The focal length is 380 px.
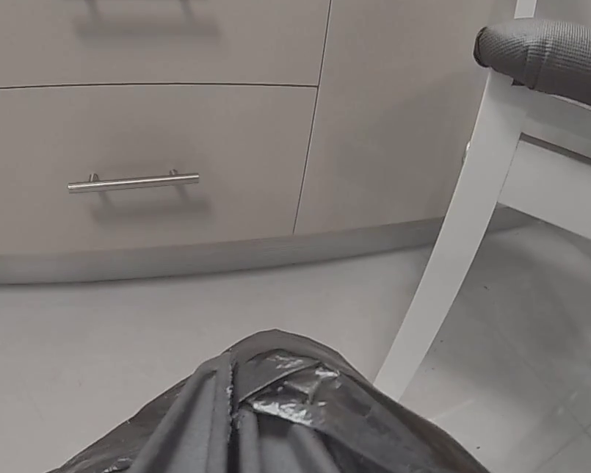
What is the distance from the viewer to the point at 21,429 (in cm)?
34.9

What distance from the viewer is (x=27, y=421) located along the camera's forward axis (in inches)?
14.11

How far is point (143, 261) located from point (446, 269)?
46.6 cm

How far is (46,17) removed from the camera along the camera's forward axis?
0.915 feet

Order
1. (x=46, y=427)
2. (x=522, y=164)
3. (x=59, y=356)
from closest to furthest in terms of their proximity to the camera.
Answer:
(x=522, y=164)
(x=46, y=427)
(x=59, y=356)

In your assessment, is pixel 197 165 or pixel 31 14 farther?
pixel 197 165

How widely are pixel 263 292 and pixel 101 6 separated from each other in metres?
0.477

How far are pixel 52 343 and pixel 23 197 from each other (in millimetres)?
208

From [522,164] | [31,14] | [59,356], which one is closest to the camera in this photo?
[522,164]

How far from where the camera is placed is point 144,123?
38.9 cm

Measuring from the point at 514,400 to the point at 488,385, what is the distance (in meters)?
0.045

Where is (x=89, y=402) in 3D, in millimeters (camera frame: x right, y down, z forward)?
(-238, 210, 404)

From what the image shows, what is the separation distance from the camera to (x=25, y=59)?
293mm

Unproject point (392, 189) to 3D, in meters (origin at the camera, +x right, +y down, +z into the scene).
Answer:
(0.154, -0.072, 0.600)

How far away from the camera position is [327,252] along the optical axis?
70.9 cm

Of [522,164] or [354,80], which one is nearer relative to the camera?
[522,164]

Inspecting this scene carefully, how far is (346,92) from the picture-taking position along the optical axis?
46.6cm

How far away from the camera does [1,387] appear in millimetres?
378

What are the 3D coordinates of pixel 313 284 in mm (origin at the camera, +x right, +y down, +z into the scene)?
(32, 83, 665)

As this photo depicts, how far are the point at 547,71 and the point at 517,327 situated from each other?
0.614m

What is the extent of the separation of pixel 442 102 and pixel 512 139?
1.277ft

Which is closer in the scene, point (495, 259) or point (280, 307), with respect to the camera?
point (280, 307)

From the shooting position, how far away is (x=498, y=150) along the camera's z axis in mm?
200
